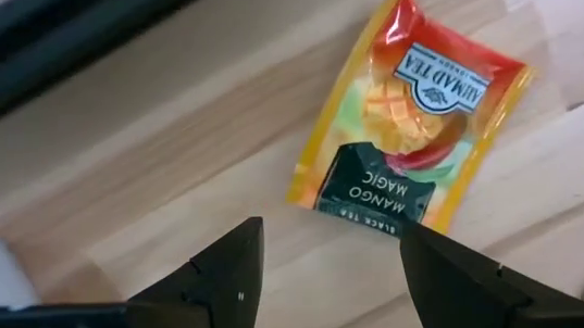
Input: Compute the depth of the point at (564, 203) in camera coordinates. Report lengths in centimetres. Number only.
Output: 17.1
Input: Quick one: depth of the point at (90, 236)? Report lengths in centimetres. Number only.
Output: 16.7
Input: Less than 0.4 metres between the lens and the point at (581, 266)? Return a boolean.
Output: true
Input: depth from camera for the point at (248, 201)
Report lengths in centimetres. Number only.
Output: 16.8
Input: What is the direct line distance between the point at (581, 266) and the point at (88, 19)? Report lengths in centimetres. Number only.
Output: 26.4
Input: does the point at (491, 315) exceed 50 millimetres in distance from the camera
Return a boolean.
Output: true
